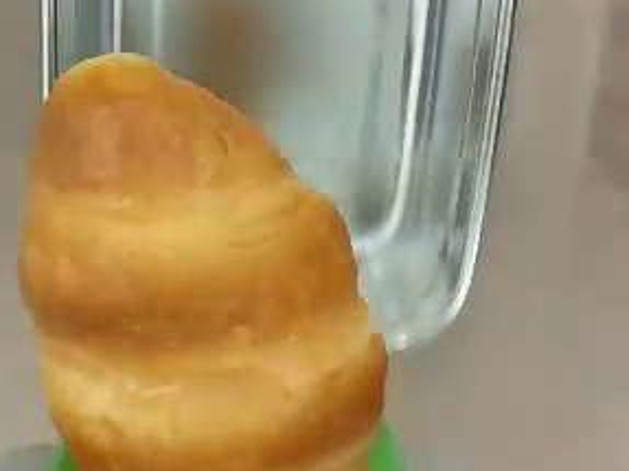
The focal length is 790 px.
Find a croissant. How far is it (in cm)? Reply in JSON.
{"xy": [211, 349], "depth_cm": 9.0}
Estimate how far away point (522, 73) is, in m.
0.27
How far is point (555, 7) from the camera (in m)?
0.26
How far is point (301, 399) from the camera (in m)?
0.09
